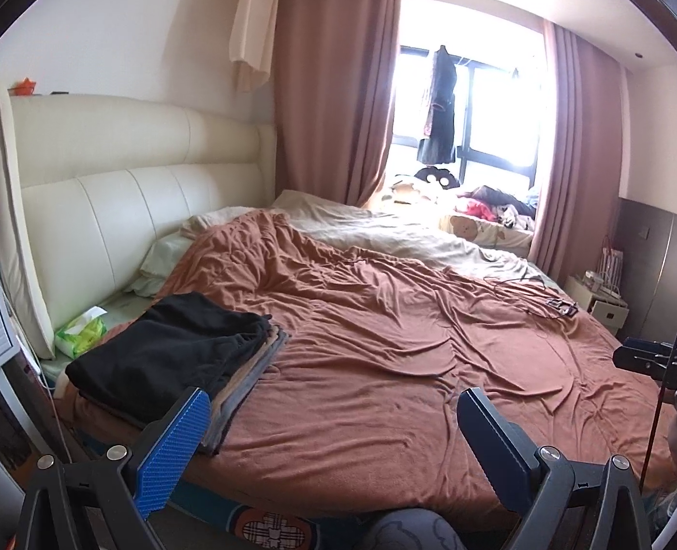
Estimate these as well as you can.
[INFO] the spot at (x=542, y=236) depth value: 166.7 cm.
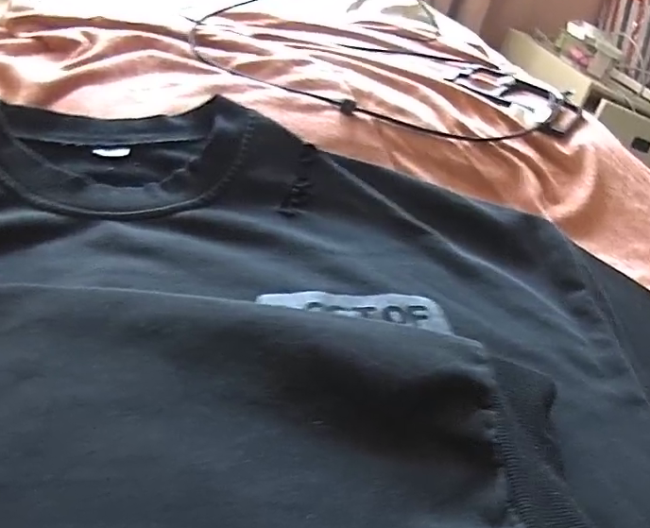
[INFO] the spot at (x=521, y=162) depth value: 47.8 cm.
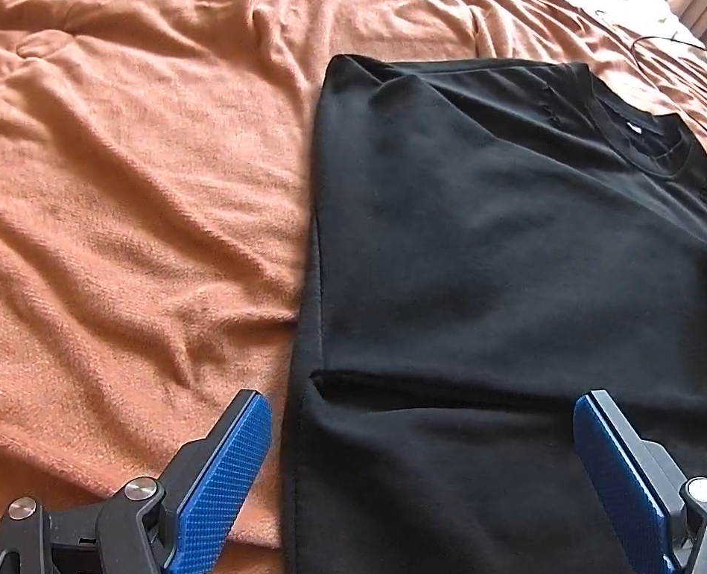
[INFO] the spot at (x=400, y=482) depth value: 16.7 cm.
